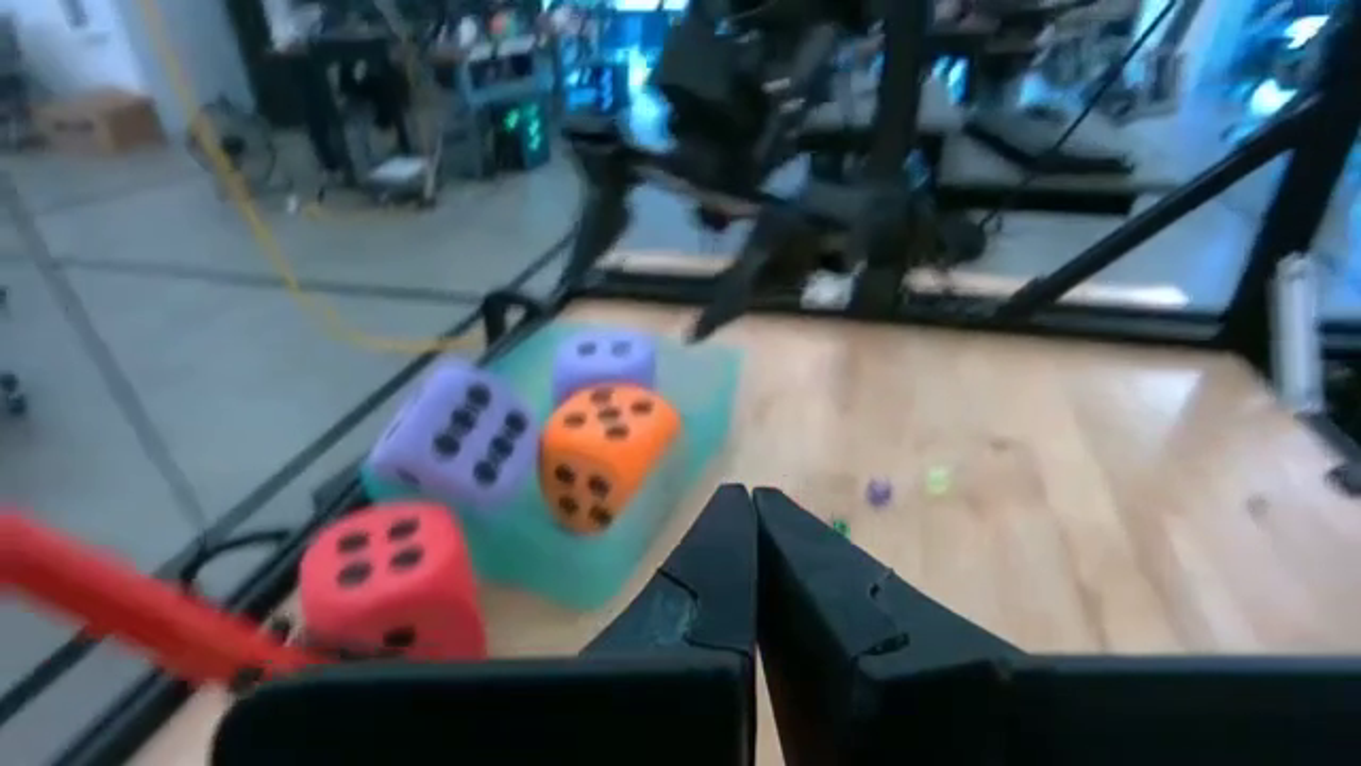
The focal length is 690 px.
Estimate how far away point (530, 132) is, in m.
4.56
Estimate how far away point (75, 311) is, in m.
2.66
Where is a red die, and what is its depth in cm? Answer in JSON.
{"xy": [385, 571], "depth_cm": 32.1}
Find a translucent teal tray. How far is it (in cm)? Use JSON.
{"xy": [575, 567], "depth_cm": 40.2}
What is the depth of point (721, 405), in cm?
54.7
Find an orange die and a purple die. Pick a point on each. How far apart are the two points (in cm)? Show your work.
Orange die: pixel (611, 428), depth: about 44.5 cm
Purple die: pixel (456, 447), depth: about 41.0 cm
Gap across the image: about 8.9 cm
Depth gap = 44.5 - 41.0 = 3.5 cm
Distance = sqrt(gap across the image^2 + depth gap^2) = sqrt(8.9^2 + 3.5^2) = 9.6 cm
